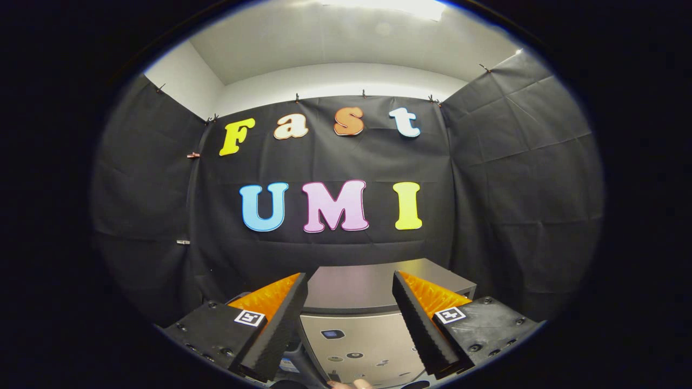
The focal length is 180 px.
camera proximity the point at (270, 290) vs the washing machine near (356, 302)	the point at (270, 290)
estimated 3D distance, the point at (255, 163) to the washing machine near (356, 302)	105.3 centimetres
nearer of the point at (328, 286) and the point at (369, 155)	the point at (328, 286)
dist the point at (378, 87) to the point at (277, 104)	81.7 centimetres
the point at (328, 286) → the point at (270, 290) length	32.9 centimetres
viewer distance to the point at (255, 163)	98.7 centimetres
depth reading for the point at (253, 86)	116.9 centimetres
